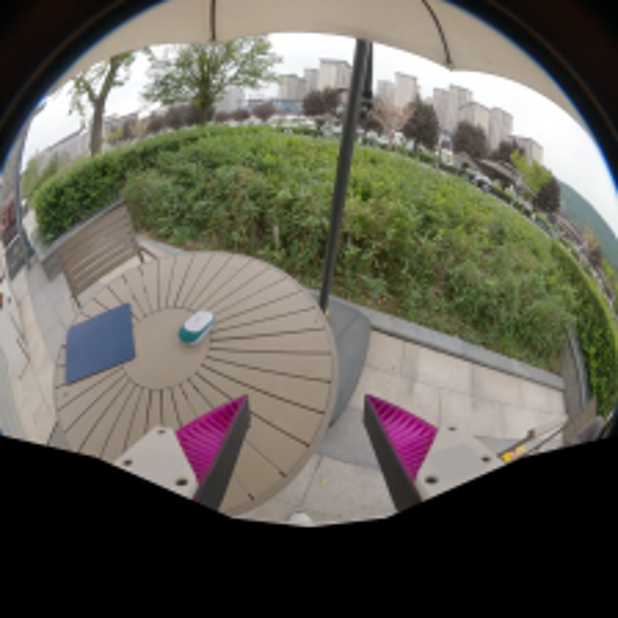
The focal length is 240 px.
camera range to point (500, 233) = 116.7 cm
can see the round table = Yes
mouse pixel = (197, 326)
